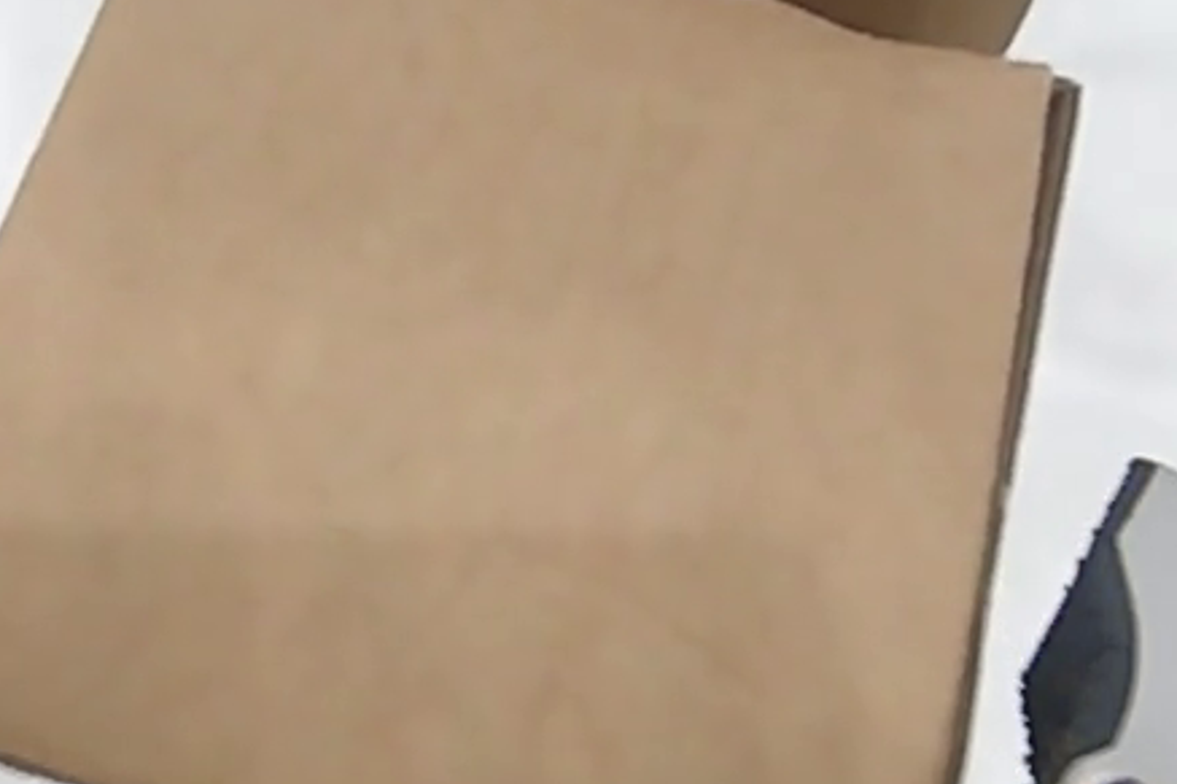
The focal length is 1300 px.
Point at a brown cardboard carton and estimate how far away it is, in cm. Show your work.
Location: (537, 262)
Opposite edges: (4, 228), (1006, 473)
Size in the image = √((1006 - 4)² + (473 - 228)²) = 1032 px
Real size ≈ 8.1 cm
Depth = focal length · real size / size in the image = 1300 · 8.1 / 1032 = 10.2 cm
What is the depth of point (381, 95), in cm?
10.9
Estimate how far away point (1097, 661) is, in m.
0.10
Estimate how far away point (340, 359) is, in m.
0.10
